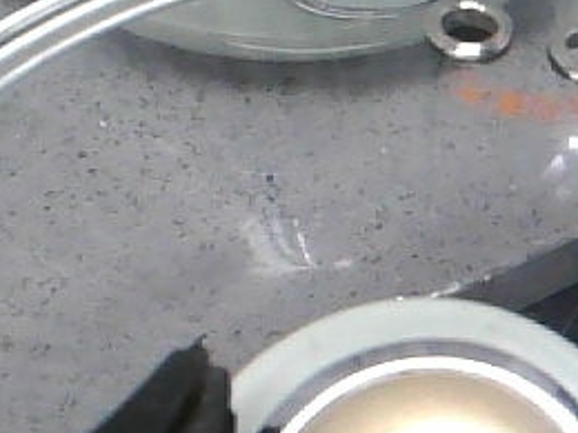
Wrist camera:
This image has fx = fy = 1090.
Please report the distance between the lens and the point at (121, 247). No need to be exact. 14 in.
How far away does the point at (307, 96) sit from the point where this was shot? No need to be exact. 15 in.
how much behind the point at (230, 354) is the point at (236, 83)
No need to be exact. 2 in.
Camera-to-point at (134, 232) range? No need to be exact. 14 in.
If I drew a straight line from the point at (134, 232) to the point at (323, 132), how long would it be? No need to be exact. 3 in.
